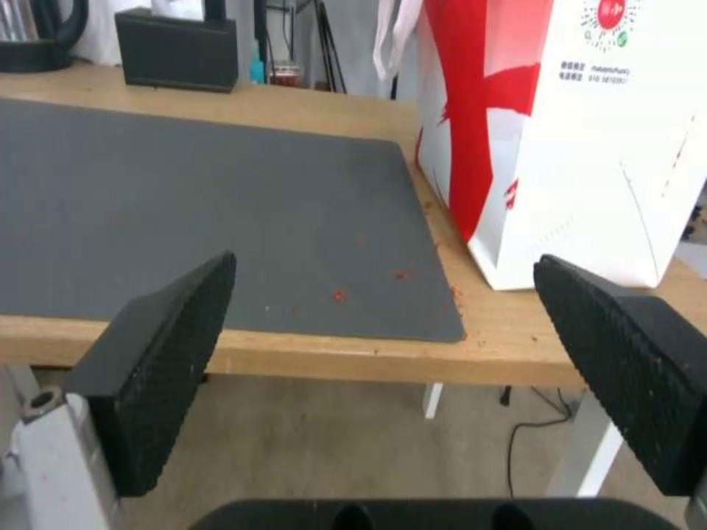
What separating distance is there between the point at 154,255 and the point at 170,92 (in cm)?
47.9

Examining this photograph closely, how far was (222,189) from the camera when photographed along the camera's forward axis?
43.6 cm

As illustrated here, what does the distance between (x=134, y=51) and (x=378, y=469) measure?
1.051m

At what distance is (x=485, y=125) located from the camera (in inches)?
12.65

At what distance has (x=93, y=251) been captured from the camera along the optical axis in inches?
12.68

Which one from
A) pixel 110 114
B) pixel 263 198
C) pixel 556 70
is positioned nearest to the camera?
pixel 556 70

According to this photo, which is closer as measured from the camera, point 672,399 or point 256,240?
point 672,399

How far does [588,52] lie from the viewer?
27.3 centimetres

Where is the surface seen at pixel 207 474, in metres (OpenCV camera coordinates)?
(-0.440, 0.470, 1.072)

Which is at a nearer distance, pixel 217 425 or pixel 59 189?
pixel 59 189

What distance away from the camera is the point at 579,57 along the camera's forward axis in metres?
0.274

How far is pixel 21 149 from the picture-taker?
44.2 cm

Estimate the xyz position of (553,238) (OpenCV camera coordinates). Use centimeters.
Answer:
(18.4, -1.8, 33.0)

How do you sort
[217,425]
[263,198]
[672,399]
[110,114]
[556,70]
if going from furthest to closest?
[217,425], [110,114], [263,198], [556,70], [672,399]

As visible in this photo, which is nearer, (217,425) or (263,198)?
(263,198)

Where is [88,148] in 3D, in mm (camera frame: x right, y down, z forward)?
(-351, -116, 472)

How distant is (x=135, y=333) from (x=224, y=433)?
1224 millimetres

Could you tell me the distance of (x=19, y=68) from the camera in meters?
0.665

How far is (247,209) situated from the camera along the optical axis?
0.408 m

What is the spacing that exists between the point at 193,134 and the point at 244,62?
536mm

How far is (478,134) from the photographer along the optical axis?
33.1 centimetres

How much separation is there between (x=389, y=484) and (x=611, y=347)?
1148mm

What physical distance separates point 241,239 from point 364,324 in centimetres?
15.1
